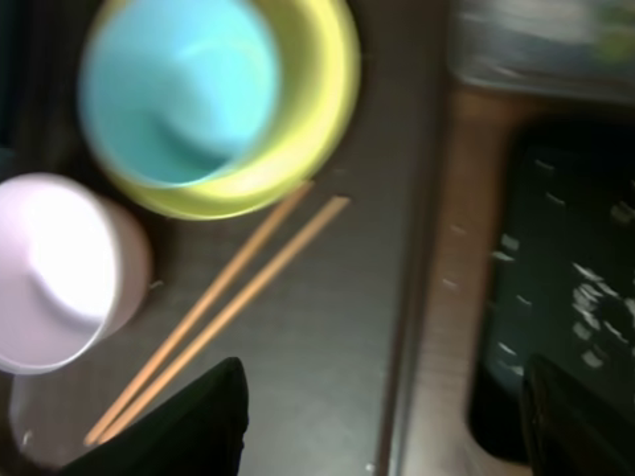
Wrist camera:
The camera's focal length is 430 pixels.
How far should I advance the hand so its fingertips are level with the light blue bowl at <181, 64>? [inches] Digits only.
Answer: 9.4
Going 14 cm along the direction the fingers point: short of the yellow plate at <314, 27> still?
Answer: yes
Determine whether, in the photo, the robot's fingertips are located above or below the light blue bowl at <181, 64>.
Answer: below
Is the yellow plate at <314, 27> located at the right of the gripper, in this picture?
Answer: no
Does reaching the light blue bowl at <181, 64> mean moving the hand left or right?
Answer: left
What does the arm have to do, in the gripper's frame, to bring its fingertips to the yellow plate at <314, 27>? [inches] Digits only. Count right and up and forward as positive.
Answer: [-1.6, 3.1, 9.1]
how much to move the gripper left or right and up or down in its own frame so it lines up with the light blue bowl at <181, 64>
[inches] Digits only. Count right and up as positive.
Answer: [-5.2, 2.3]
